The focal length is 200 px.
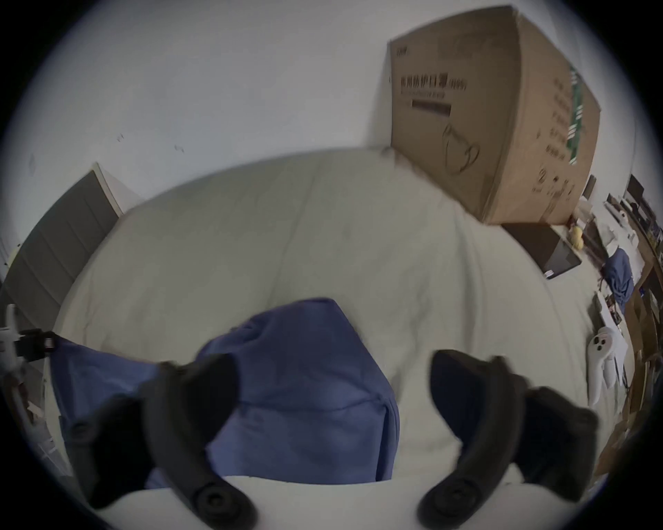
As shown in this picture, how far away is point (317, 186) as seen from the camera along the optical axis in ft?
1.491

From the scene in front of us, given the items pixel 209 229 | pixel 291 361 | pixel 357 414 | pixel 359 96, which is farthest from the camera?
pixel 359 96

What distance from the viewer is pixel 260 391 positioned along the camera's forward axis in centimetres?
15.4

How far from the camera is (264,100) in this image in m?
0.546

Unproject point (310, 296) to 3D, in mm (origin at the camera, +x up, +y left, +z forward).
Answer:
(-38, 25, 239)

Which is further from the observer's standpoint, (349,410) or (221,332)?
(221,332)

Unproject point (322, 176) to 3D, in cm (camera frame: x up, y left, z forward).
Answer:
(24.1, 2.4, 49.8)

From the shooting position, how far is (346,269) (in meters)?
0.265

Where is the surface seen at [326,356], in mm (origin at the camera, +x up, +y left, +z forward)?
(-87, 4, 175)

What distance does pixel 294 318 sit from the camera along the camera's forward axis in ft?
0.670

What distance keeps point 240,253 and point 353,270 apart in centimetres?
18.6

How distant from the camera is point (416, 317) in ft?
0.682

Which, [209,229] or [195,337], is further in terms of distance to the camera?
[209,229]

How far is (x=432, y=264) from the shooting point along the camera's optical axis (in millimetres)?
260

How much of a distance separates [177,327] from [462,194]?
60.6cm

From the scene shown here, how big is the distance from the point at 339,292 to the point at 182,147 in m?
0.923

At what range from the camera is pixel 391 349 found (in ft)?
0.611

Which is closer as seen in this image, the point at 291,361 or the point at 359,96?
the point at 291,361

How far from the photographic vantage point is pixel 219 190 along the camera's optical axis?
528 mm

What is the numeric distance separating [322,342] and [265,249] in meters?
0.187

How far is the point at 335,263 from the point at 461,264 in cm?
19.2

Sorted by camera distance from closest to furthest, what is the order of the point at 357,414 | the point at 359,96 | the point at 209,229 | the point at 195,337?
1. the point at 357,414
2. the point at 195,337
3. the point at 209,229
4. the point at 359,96

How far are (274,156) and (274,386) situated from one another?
0.826 m
